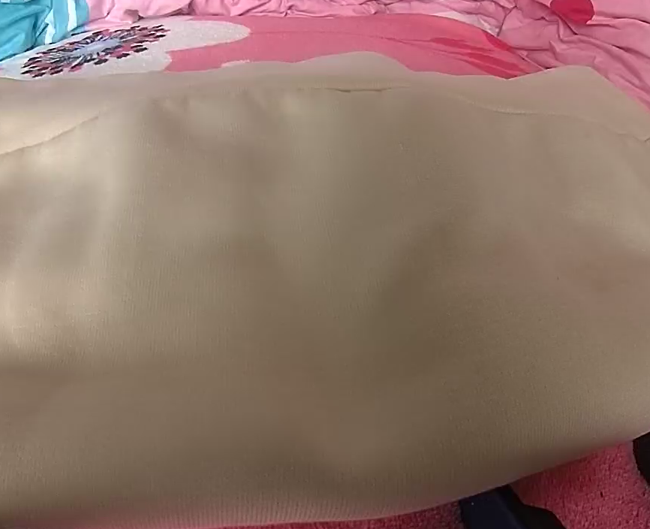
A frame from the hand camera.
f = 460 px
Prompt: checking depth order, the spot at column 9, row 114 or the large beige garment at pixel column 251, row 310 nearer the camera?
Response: large beige garment at pixel column 251, row 310

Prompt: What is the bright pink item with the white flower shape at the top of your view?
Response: It looks like patterned bedding, such as a bedspread or duvet cover.

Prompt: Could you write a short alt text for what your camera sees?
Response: A smooth beige piece of fabric fills most of the view, with bright pink patterned bedding behind it.

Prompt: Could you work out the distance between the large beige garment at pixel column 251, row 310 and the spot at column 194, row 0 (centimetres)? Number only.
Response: 43.5

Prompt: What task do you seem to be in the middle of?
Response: I seem to be handling or folding a piece of fabric on a bed.

